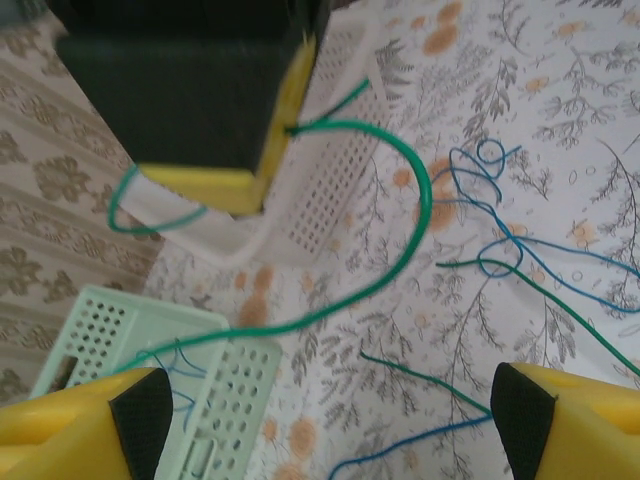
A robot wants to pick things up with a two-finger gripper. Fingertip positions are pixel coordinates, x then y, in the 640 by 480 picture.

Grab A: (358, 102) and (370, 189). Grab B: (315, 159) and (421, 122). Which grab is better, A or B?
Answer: B

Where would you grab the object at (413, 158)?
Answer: [[369, 310], [376, 272]]

